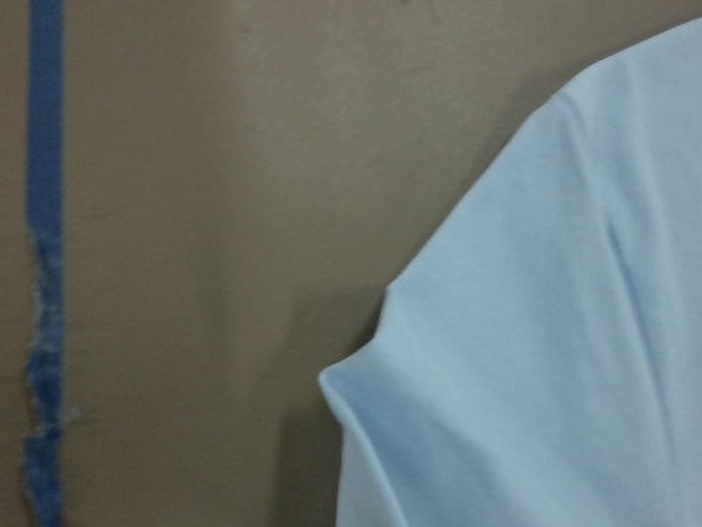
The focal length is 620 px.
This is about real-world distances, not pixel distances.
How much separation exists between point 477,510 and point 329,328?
2.95 inches

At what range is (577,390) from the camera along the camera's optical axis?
0.699ft

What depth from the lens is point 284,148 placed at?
20.7 centimetres

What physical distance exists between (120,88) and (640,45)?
0.202m

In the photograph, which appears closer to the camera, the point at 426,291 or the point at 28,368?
the point at 28,368

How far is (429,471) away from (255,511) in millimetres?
55

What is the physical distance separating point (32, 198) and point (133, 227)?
0.029m

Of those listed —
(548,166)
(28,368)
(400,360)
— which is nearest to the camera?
(28,368)

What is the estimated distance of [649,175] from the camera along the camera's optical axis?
24.1 centimetres

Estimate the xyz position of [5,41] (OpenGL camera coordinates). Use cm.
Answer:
(-10.6, 6.8, -19.2)

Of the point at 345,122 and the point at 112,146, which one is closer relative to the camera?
the point at 112,146

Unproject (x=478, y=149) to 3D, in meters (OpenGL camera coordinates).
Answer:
(0.046, 0.042, -0.225)

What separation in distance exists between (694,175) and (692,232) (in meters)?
0.025

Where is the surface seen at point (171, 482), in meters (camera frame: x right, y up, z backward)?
(-0.051, -0.063, -0.176)

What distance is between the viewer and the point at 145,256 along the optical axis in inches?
7.42

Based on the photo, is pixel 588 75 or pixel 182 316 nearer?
pixel 182 316

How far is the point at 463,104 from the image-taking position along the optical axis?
228 mm

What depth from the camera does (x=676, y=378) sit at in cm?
22.4

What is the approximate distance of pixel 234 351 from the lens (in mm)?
189

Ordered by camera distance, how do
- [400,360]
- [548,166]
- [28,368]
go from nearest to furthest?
[28,368], [400,360], [548,166]

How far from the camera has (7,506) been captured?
165mm

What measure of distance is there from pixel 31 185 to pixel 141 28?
2.45 inches

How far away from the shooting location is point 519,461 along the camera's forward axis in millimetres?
202
